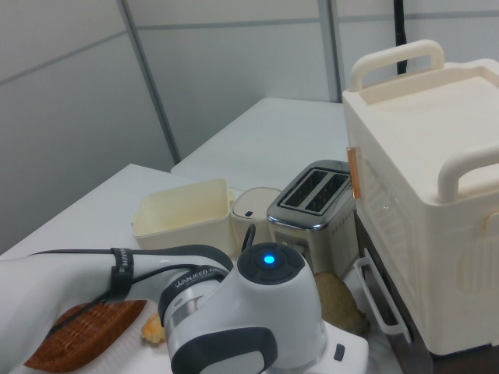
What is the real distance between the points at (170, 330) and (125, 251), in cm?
11.1
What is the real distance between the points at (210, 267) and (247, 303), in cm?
9.6
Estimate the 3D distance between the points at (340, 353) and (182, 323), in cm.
19.3
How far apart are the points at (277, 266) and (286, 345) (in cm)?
9.3
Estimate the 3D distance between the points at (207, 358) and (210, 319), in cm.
3.8
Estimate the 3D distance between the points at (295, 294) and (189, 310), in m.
0.115
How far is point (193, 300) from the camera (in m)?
0.516
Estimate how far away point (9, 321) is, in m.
0.403
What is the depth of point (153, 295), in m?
0.576
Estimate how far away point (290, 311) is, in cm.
48.5
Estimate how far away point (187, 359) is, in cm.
48.1
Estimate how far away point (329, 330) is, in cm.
57.7
